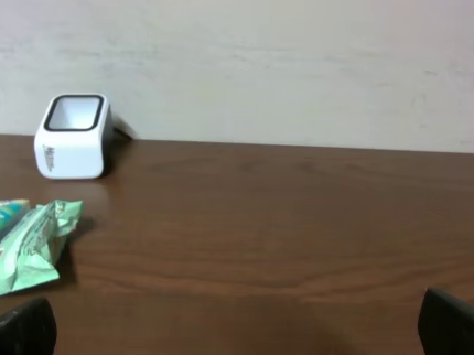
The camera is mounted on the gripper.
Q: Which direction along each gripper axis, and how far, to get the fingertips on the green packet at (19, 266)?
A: 17.8 cm left / 10.5 cm down / 17.4 cm forward
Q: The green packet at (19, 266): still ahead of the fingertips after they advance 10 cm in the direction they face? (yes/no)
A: Yes
